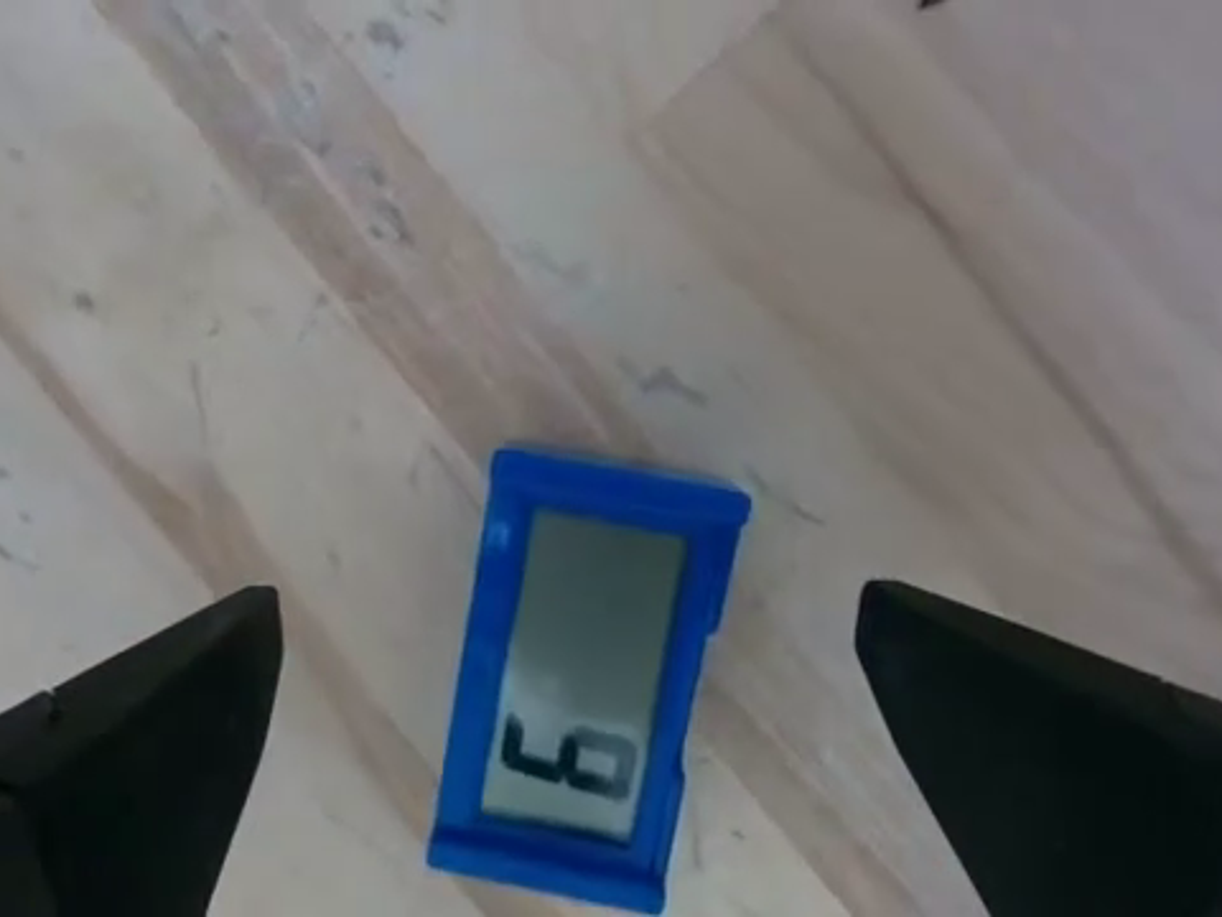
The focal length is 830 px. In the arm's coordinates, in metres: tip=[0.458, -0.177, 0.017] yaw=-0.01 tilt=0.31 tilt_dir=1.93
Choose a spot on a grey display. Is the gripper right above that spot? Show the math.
Grey display: pixel (566, 775)
Going straight down, the gripper lands at: (567, 602)
Gap right in the picture ≈ 0.000 m
Gap up in the picture ≈ -0.025 m
Picture right, in the arm's axes = (cos(yaw), sin(yaw)) = (cos(-0.01), sin(-0.01)) = (1.000, -0.010)
Picture up, in the arm's axes = (-sin(yaw), cos(yaw)) = (0.010, 1.000)
Move = gap right × picture right + gap up × picture up = 0.000 × (1.000, -0.010) + (-0.025) × (0.010, 1.000) = (0.000, -0.025) m
Target = tip + move = (0.458, -0.177) + (0.000, -0.025) = (0.458, -0.202) m
Length of the move = √(0.000² + (-0.025)²) = 0.025 m
Lined up (within 0.02 m)? 0.025 ≥ 0.02, so no
